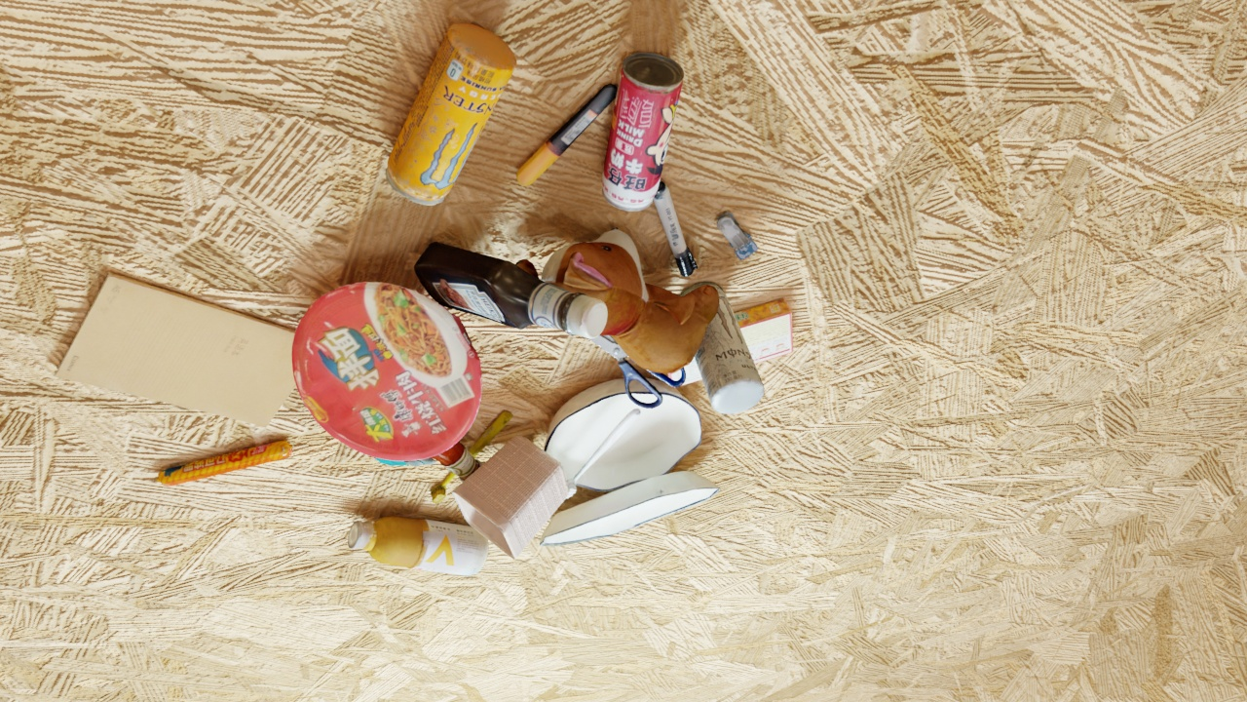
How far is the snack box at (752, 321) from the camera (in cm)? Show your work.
Edge pixels: (672, 376), (792, 341)
Real size ~ 14.8 cm
Size in the image = sqrt((792 - 672)**2 + (376 - 341)**2) = 125 px
Focal length ~ 890 px
Depth = focal length * real size / size in the image = 890 * 14.8 / 125 = 105.4 cm
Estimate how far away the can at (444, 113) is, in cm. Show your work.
Edge pixels: (490, 31), (406, 197)
Real size ~ 15.2 cm
Size in the image = sqrt((490 - 406)**2 + (197 - 31)**2) = 186 px
Depth = focal length * real size / size in the image = 890 * 15.2 / 186 = 72.7 cm
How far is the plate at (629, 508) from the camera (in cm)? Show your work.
Edge pixels: (541, 541), (708, 480)
Real size ~ 24.7 cm
Size in the image = sqrt((708 - 541)**2 + (541 - 480)**2) = 178 px
Depth = focal length * real size / size in the image = 890 * 24.7 / 178 = 123.5 cm
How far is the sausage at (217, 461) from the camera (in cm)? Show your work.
Edge pixels: (158, 478), (291, 447)
Real size ~ 15.8 cm
Size in the image = sqrt((291 - 158)**2 + (478 - 447)**2) = 137 px
Depth = focal length * real size / size in the image = 890 * 15.8 / 137 = 102.6 cm
